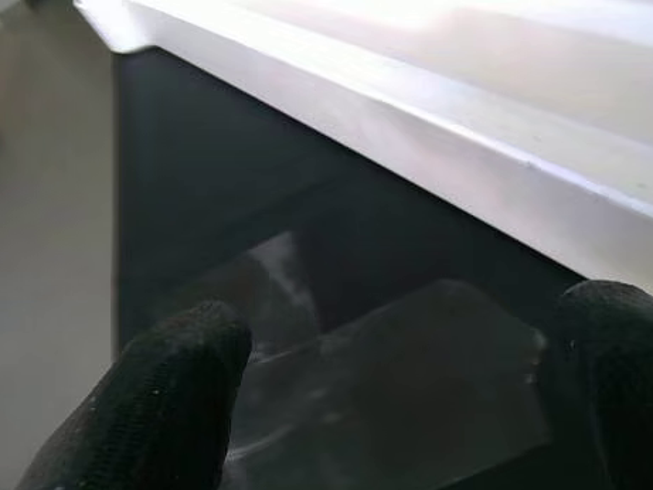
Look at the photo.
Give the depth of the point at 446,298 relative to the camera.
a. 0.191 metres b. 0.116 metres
a.
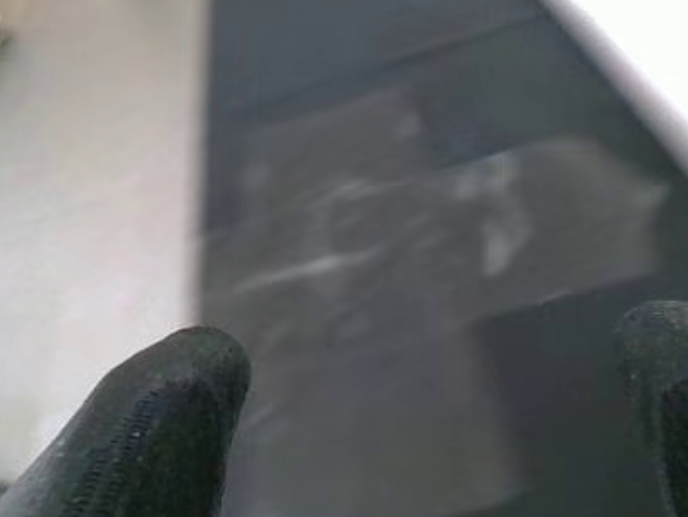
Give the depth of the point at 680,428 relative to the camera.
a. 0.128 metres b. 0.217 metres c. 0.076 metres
c.
